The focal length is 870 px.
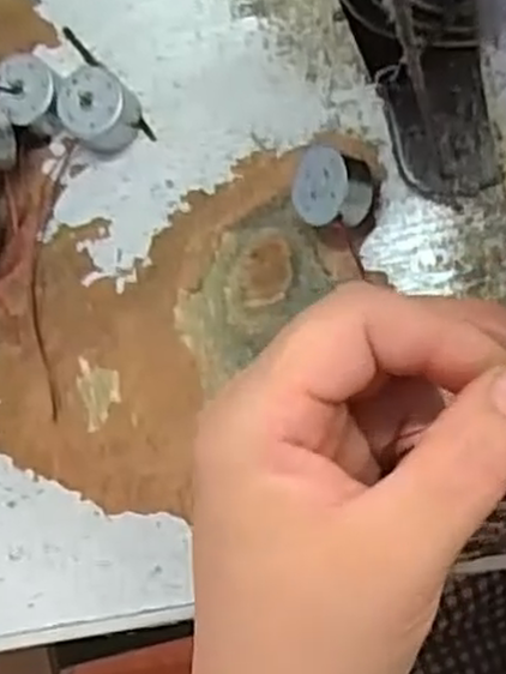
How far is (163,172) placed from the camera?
1.024ft

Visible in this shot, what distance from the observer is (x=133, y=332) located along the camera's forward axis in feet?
1.002

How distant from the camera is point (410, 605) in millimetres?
173

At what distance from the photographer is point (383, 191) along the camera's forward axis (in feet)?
0.941

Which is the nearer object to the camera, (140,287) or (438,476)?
(438,476)

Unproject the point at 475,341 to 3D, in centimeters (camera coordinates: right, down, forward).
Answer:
(5.0, 0.1, 19.2)

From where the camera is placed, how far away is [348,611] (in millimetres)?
172

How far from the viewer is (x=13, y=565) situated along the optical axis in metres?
0.303

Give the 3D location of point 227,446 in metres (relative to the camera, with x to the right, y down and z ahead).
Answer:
(-0.005, 0.024, 0.190)

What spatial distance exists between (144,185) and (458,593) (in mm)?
267

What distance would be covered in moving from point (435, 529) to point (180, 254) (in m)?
0.160

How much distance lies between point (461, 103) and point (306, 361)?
12.8 centimetres

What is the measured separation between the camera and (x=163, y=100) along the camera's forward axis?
31.7cm

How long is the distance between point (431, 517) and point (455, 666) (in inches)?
12.27

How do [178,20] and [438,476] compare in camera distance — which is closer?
[438,476]

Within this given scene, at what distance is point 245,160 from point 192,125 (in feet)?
0.073

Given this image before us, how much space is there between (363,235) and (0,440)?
0.143 m

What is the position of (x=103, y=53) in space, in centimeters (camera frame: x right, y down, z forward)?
(-4.8, -9.4, 32.7)

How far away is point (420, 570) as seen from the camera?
0.566 ft

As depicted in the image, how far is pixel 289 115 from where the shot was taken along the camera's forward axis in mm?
301
